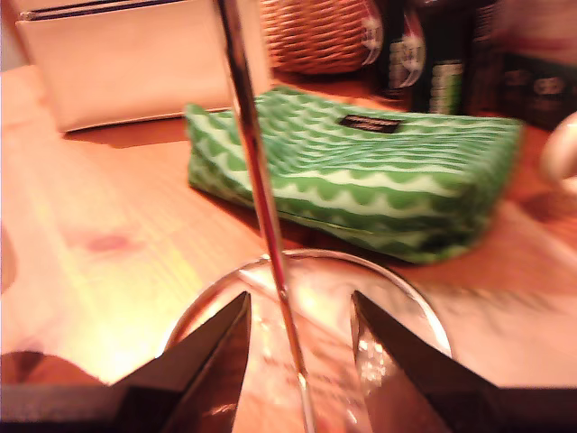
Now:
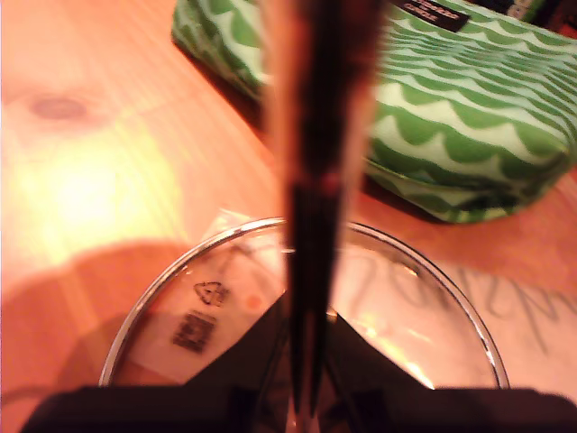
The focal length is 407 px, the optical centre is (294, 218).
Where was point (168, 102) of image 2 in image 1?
[188, 224]
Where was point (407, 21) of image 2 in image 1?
[358, 135]
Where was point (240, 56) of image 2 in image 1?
[235, 178]
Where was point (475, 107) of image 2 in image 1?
[401, 171]
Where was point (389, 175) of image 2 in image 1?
[357, 234]
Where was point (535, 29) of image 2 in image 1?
[454, 118]
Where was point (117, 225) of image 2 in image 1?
[156, 315]
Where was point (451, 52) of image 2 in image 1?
[388, 145]
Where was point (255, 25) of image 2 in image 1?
[242, 156]
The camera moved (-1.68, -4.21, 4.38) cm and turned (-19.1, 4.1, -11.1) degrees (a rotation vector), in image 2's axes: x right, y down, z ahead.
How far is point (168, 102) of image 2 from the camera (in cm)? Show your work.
Same point in image 1: (188, 224)
Lens distortion: small
Without the rotation = (188, 224) rotated by (19.1, -4.1, 11.1) degrees = (163, 57)
Disparity in y = 57 - 102 = -45 px
Pixels from centre = 57 - 218 = -161 px
Depth = (focal length · move down - pixels from centre · move ahead) / disparity = (407 · (-4.21) - (-161) · 4.38) / (-45) = (-1713.47 - (-705.18)) / (-45) = -1008.29 / (-45) = 22.4 cm
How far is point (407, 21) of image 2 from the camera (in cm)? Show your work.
Same point in image 1: (358, 135)
Lens distortion: small
Without the rotation = (358, 135) rotated by (19.1, -4.1, 11.1) degrees = (365, -6)
Disparity in x = 365 - 407 = -42 px
Pixels from centre = 365 - 294 = 71 px
Depth = (focal length · move right - pixels from centre · move ahead) / disparity = (407 · (-1.68) - 71 · 4.38) / (-42) = (-683.76 - 310.98) / (-42) = -994.74 / (-42) = 23.7 cm
